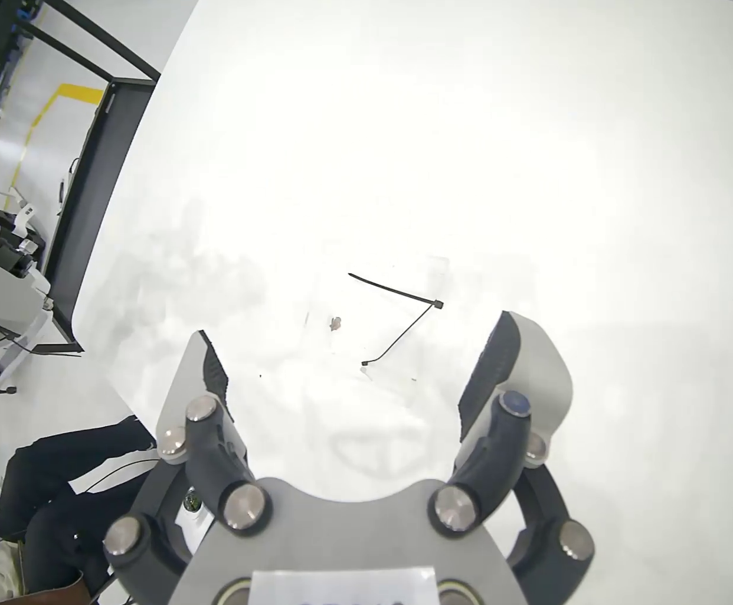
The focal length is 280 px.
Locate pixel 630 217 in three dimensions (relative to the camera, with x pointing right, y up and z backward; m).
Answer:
(0.179, 0.057, -0.182)

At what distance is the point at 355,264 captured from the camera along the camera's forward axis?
0.250m

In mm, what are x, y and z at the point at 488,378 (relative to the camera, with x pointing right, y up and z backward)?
(37, -24, -86)

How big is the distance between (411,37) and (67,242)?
102.9 centimetres

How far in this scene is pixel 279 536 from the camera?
0.176 feet

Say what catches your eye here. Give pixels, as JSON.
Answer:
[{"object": "clear plastic sheet", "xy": [369, 344]}]

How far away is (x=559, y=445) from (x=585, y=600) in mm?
106

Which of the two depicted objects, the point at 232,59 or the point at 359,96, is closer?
the point at 359,96

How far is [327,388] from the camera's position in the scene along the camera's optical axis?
25.0 cm

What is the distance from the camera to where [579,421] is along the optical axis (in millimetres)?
183

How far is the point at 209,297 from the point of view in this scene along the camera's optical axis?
310 mm

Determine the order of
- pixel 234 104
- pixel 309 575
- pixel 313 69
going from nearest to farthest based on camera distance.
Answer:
pixel 309 575 → pixel 313 69 → pixel 234 104

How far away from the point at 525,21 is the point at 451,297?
243 mm

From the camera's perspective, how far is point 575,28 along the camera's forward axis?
0.200 meters

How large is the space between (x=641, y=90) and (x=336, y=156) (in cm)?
24.4

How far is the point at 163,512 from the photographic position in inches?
2.67

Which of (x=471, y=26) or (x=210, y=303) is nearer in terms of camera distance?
(x=471, y=26)

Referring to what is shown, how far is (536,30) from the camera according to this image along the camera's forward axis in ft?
0.692
